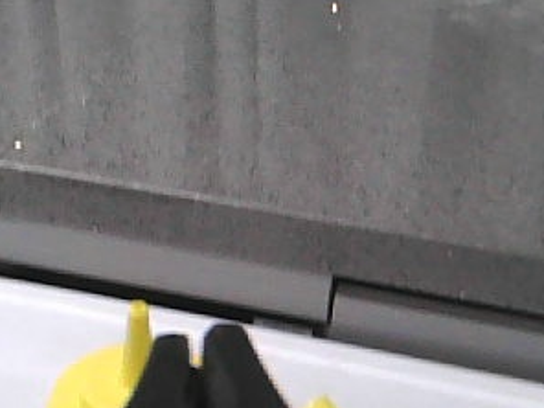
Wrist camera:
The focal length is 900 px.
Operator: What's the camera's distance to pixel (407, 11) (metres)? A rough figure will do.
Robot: The depth is 0.90 metres.
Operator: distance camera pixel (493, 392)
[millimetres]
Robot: Around 567 millimetres.
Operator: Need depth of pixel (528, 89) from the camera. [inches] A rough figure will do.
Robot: It's roughly 29 inches from the lens.
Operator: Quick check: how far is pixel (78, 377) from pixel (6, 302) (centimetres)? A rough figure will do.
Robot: It's about 32 centimetres.
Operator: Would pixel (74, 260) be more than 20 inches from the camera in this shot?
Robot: yes
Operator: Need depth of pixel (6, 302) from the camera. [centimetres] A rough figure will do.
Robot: The camera is 60 centimetres from pixel (6, 302).
